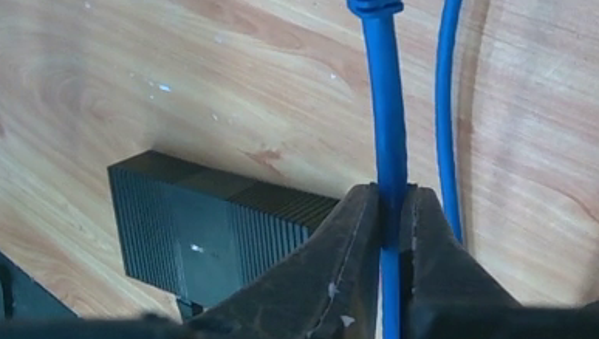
### Estimate the distance from the camera to the spot at pixel (449, 141). (in mm) A rough figure will do. Say it as you would aloud.
two hundred forty-two millimetres

### Need the farther of the spot at pixel (39, 239) and the spot at pixel (84, 31) from the camera.
the spot at pixel (39, 239)

### how far the spot at pixel (39, 239) from the spot at pixel (208, 242)
(in mm) A rough figure will do. Say it as you would aloud.
two hundred thirty-two millimetres

### Need the closer of the spot at pixel (208, 242) and the spot at pixel (536, 253) to the camera.
the spot at pixel (536, 253)

